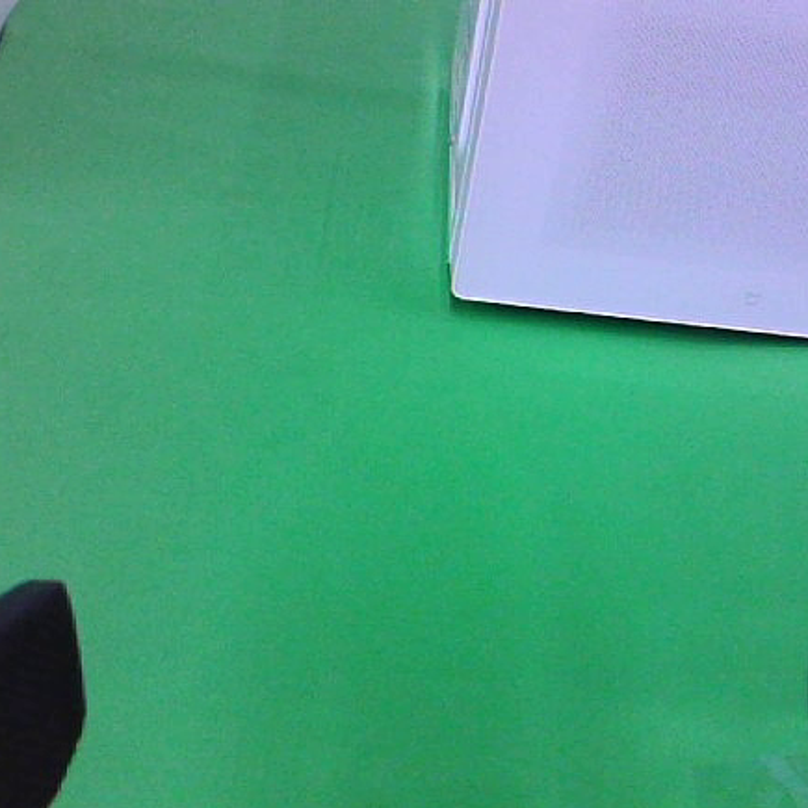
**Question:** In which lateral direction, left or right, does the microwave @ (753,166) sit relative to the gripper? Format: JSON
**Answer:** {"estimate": "right"}

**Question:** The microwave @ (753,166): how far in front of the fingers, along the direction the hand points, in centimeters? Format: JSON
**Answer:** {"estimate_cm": 36}

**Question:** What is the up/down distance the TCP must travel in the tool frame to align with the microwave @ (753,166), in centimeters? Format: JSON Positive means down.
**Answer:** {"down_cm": -2}

